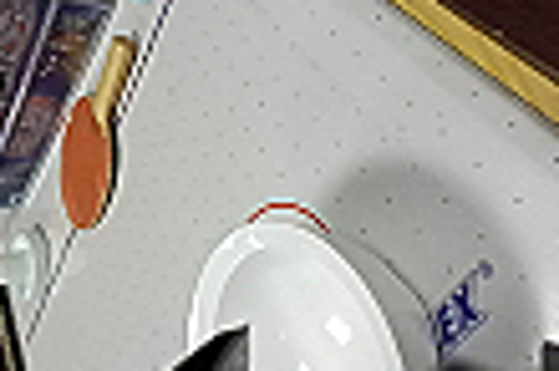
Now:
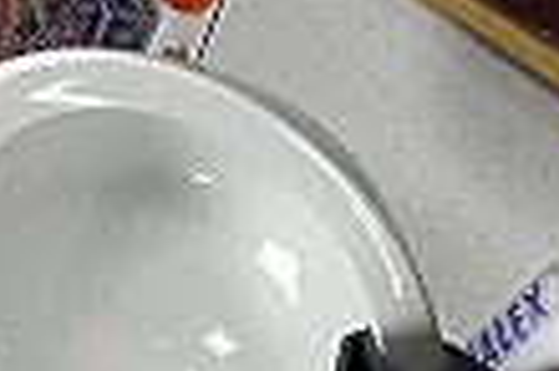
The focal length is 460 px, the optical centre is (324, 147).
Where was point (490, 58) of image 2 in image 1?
[428, 46]
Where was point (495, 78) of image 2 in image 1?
[432, 67]
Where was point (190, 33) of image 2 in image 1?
[143, 20]
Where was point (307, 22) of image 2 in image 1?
[254, 9]
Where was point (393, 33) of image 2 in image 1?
[336, 19]
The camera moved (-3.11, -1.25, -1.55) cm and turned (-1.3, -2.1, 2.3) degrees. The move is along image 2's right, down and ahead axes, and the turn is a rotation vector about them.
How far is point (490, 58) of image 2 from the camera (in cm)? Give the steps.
In image 1: (428, 46)
Lens distortion: small
With the camera's turn undone = (428, 46) rotated by (1.3, 2.1, -2.3) degrees = (442, 30)
Parallax in x = 442 − 490 = -48 px
Pixels from centre = 442 − 324 = 118 px
Depth = (focal length × move right − pixels from centre × move ahead) ÷ parallax = (460 × (-3.11) − 118 × (-1.55)) ÷ (-48) = (-1430.6 − (-182.9)) ÷ (-48) = -1247.7 ÷ (-48) = 26.0 cm
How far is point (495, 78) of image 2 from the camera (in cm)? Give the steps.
In image 1: (432, 67)
Lens distortion: small
With the camera's turn undone = (432, 67) rotated by (1.3, 2.1, -2.3) degrees = (447, 51)
Parallax in x = 447 − 495 = -48 px
Pixels from centre = 447 − 324 = 123 px
Depth = (focal length × move right − pixels from centre × move ahead) ÷ parallax = (460 × (-3.11) − 123 × (-1.55)) ÷ (-48) = (-1430.6 − (-190.65)) ÷ (-48) = -1239.95 ÷ (-48) = 25.8 cm
